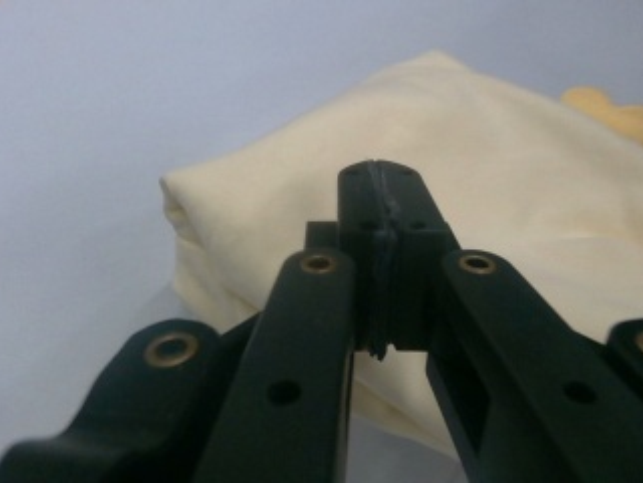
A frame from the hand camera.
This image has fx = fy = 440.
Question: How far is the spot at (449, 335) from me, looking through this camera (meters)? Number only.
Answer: 0.077

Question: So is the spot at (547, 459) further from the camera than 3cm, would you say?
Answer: yes

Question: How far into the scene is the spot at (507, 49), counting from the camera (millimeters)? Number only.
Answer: 279

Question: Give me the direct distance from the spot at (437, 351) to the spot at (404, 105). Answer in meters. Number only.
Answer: 0.108

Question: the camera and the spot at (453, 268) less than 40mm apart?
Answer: no

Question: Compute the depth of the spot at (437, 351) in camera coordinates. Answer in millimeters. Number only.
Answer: 82

